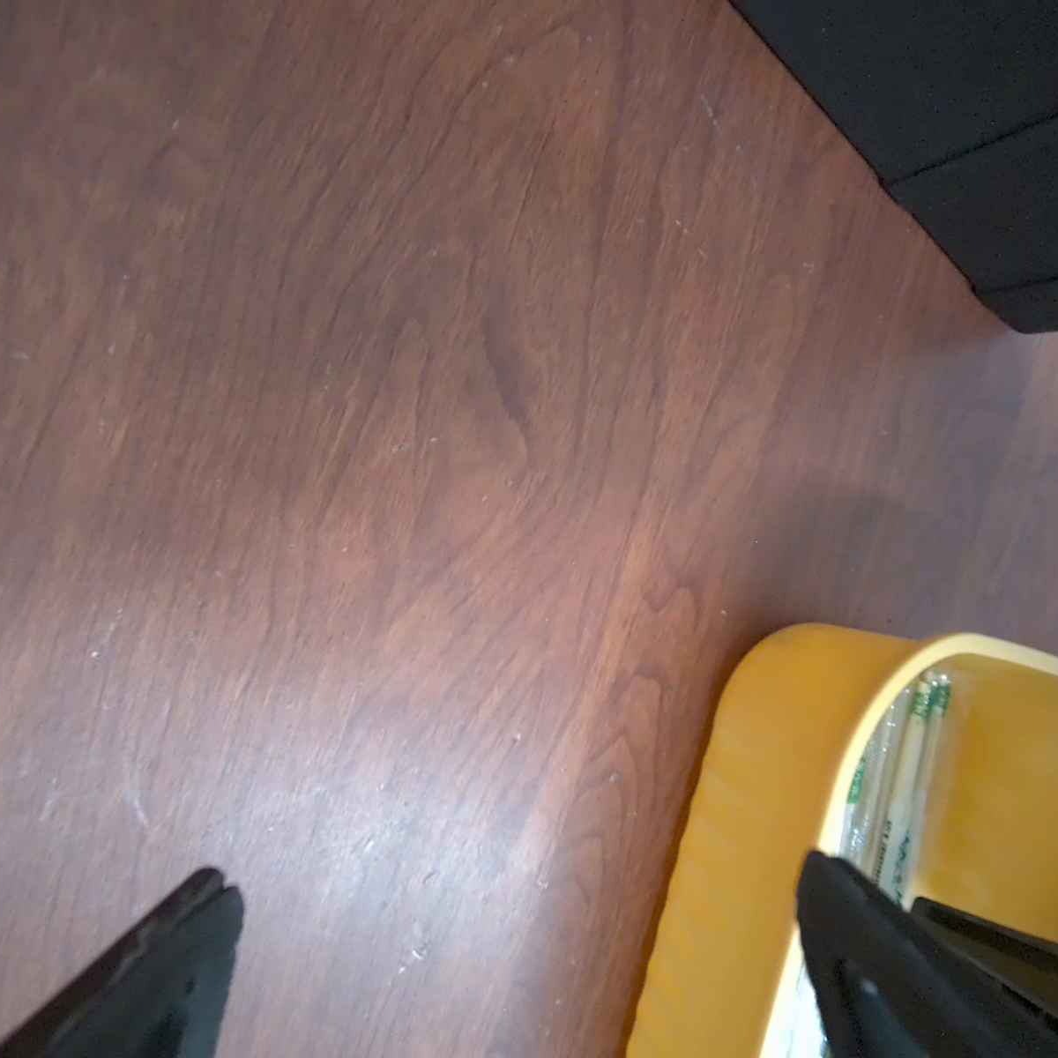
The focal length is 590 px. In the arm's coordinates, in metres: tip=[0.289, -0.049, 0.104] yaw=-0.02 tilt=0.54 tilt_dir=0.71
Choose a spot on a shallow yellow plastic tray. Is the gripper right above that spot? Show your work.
Shallow yellow plastic tray: pixel (1029, 751)
Where the gripper would land: (403, 680)
Gap right in the image ≈ 0.267 m
Gap up in the image ≈ -0.057 m
Image right, in the arm's axes = (cos(yaw), sin(yaw)) = (cos(-0.02), sin(-0.02)) = (1.000, -0.020)
Image up, in the arm's axes = (-sin(yaw), cos(yaw)) = (0.020, 1.000)
Move = gap right × image right + gap up × image up = 0.267 × (1.000, -0.020) + (-0.057) × (0.020, 1.000) = (0.266, -0.062) m
Goal = tip + move = (0.289, -0.049) + (0.266, -0.062) = (0.555, -0.111) m
Length of the move = √(0.266² + (-0.062)²) = 0.273 m
Lined up (within 0.02 m)? 0.273 ≥ 0.02, so no
